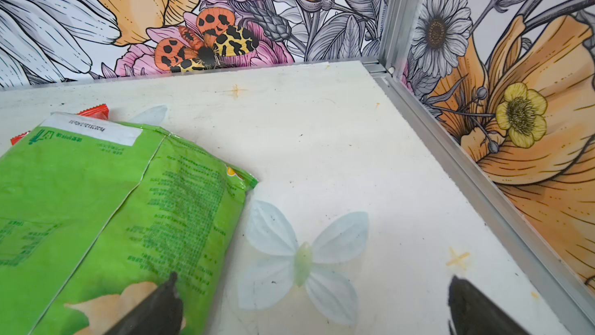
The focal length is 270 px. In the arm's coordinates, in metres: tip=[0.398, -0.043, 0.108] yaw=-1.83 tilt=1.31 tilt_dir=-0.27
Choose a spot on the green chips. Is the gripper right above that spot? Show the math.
Green chips: at (79, 211)
Going straight down, the gripper lands: below the picture
Gap right in the picture ≈ -0.140 m
Gap up in the picture ≈ 0.062 m
Picture right, in the arm's axes = (cos(yaw), sin(yaw)) = (cos(-1.83), sin(-1.83)) = (-0.256, -0.967)
Picture up, in the arm's axes = (-sin(yaw), cos(yaw)) = (0.967, -0.256)
Move = gap right × picture right + gap up × picture up = -0.140 × (-0.256, -0.967) + 0.062 × (0.967, -0.256) = (0.096, 0.120) m
Target = tip + move = (0.398, -0.043) + (0.096, 0.120) = (0.494, 0.077) m
Distance to move = √(0.096² + 0.120²) = 0.154 m
Lined up (within 0.02 m)? 0.154 ≥ 0.02, so no
